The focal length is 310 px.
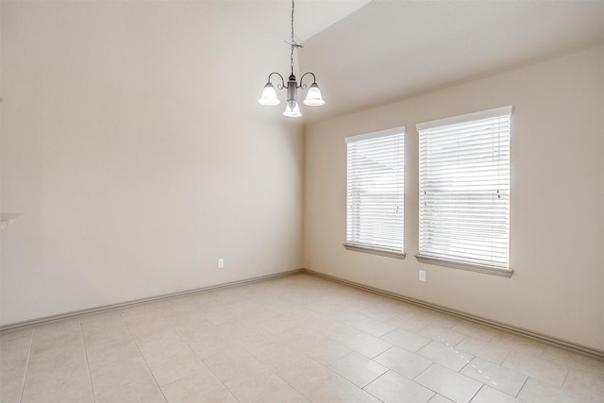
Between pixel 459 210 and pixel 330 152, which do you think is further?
pixel 330 152

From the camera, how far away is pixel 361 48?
3.29 metres

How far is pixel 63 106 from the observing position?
3160 millimetres

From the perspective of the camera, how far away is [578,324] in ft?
8.41

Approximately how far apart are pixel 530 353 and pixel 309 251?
3.23 metres

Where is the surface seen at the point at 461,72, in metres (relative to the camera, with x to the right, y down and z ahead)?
(1.63, -1.32, 3.11)

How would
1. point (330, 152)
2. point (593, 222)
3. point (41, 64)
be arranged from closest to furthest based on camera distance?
point (593, 222)
point (41, 64)
point (330, 152)

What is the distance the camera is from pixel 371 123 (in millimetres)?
4195

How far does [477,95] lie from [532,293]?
200 centimetres

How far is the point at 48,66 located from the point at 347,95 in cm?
328

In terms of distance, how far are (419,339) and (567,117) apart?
232cm

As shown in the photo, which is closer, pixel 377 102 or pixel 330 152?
pixel 377 102

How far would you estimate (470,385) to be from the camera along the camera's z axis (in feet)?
6.90

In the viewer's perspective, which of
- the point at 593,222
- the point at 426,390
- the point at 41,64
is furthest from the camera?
the point at 41,64

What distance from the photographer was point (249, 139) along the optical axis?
4586 millimetres

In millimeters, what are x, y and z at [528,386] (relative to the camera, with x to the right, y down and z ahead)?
(1553, 1271, 2098)

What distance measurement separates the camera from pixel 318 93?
2.27m

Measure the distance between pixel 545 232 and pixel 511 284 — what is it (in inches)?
22.7

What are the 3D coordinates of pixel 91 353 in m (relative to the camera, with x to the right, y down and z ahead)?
(-1.73, 1.25, 2.51)

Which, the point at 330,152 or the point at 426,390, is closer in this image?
the point at 426,390

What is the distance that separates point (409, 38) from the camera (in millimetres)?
2980

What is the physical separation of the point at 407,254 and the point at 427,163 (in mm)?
1123

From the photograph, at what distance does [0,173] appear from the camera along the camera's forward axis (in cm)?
287
